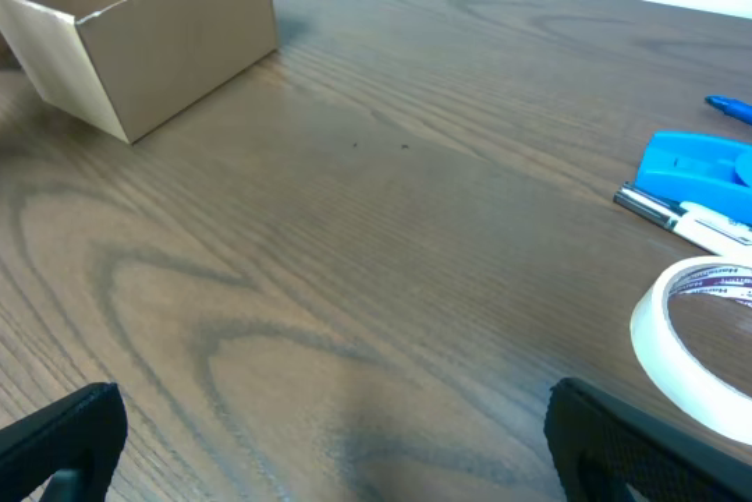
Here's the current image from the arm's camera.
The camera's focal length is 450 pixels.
How far should the hand move laterally to line up with the box located at (121,60)?
1) left: 15.3 centimetres
2) right: 15.3 centimetres

1

Distance between end-effector fingertips and the blue pen located at (744,113)?
1) 25.6 centimetres
2) 42.1 centimetres

2

Tell me how far the end effector's fingertips are from the tape roll located at (719,276).
1) 118.1 centimetres
2) 255.7 centimetres
3) 25.2 centimetres
4) 54.5 centimetres

3

Up or down in the image to point at the box located at (121,60)?
1) down
2) up

2

How far forward is the box located at (121,60), measured from the fingertips along where the gripper points?
1) 13.4 centimetres
2) 6.4 centimetres
3) 27.9 centimetres
4) 58.2 centimetres

3

